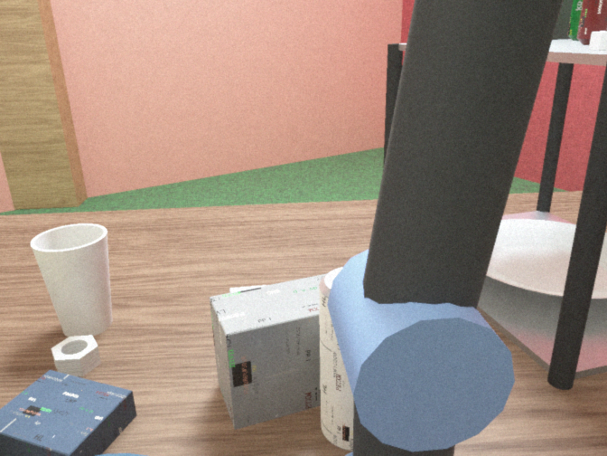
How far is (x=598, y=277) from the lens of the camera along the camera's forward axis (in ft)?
2.011

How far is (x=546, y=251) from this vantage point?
682 mm

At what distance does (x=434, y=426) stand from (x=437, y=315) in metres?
0.058

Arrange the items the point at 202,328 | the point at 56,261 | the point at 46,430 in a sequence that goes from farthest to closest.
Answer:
the point at 202,328
the point at 56,261
the point at 46,430

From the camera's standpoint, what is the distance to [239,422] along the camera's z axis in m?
0.406

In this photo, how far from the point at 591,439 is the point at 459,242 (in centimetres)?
28.4

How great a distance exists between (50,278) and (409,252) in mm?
412

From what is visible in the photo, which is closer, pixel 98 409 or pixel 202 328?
pixel 98 409

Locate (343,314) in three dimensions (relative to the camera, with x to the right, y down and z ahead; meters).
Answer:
(0.020, 0.044, 0.258)

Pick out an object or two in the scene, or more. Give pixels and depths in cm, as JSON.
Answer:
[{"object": "plate", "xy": [548, 258], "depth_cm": 66.4}, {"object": "cup", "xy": [77, 276], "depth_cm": 50.1}]

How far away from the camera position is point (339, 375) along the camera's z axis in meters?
0.360

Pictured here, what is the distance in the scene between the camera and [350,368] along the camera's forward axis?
0.763ft

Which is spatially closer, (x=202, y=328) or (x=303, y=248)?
(x=202, y=328)

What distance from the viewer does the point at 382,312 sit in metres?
0.230

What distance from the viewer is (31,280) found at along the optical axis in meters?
0.661

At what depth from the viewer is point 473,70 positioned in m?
0.191

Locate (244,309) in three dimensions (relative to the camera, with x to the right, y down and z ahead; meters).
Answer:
(-0.048, 0.066, 0.407)

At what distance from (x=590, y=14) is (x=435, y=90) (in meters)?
0.370
